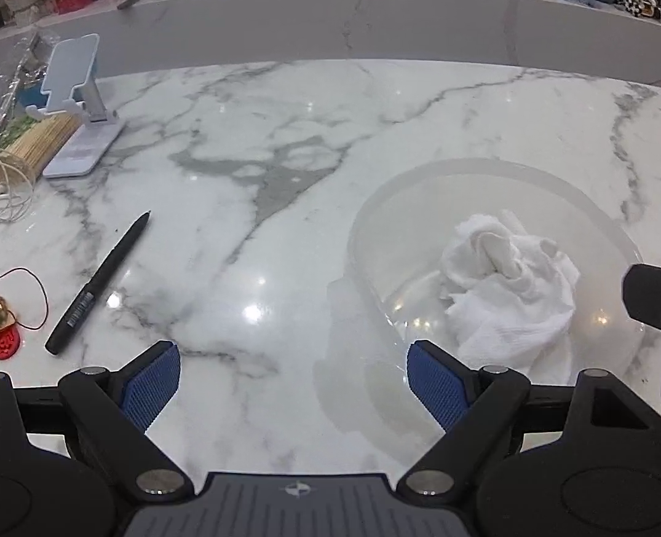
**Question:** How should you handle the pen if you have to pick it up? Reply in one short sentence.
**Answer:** Line your jaws up across its barrel and close them gently around the middle.

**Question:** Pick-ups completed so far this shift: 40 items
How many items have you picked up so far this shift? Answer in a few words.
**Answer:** 40 items so far

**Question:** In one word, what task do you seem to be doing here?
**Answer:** Tidying

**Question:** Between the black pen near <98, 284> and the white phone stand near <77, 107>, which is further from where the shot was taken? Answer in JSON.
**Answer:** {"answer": "white phone stand"}

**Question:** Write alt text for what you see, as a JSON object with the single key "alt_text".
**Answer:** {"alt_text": "An open gripper over a glossy white marble-patterned surface with a clear bowl holding a crumpled white cloth, a black pen and a pale phone stand."}

